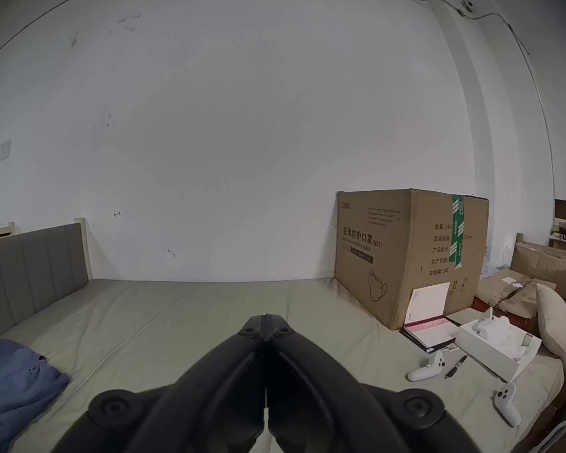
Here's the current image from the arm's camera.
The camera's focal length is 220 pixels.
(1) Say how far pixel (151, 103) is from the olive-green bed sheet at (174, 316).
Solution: 111.3 centimetres
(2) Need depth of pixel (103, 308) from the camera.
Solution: 67.0 centimetres
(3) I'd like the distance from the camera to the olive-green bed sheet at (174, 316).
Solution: 71.8 centimetres
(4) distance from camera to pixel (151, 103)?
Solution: 94.7 centimetres
